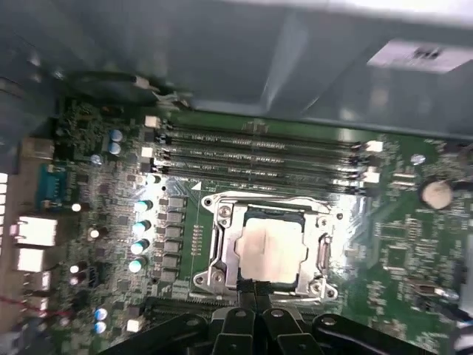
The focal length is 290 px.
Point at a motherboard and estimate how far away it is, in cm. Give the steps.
Position in the image: (191, 203)
Opposite edges: (74, 227), (465, 251)
Size in pixels = sqrt((465 - 74)^2 + (251 - 227)^2) = 392 px
Actual size: about 28.7 cm
Depth = focal length * actual size / size in pixels = 290 * 28.7 / 392 = 21.2 cm
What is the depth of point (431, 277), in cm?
21.4
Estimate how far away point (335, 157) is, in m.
0.210
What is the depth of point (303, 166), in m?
0.211
